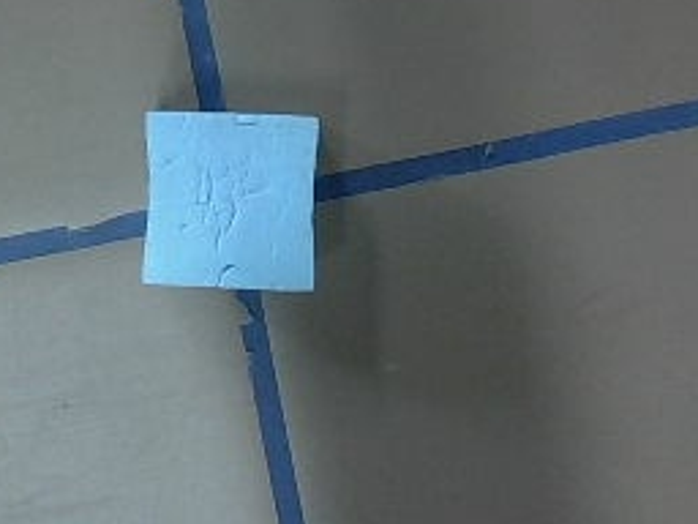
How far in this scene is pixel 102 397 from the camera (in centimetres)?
49.0

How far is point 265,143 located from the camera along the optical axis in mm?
423

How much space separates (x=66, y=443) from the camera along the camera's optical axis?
1.611 feet

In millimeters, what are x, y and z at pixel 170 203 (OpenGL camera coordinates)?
(-60, 20, -422)

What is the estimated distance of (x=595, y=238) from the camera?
50.1cm

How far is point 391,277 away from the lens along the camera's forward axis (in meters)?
0.495

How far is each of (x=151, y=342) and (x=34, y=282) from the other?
51mm

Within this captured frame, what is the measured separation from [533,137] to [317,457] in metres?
0.149

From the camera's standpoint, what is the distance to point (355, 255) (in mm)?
493

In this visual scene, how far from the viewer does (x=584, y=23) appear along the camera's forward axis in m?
0.489

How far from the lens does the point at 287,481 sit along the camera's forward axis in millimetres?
502

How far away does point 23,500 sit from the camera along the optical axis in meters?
0.492

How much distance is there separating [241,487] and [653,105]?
0.708ft

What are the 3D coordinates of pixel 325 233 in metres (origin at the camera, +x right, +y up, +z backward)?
(-0.009, 0.011, -0.490)

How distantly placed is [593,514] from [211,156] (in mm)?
214

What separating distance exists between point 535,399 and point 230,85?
0.169 metres

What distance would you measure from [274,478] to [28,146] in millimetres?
161

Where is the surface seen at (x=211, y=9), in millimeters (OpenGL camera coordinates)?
(-52, 96, -474)
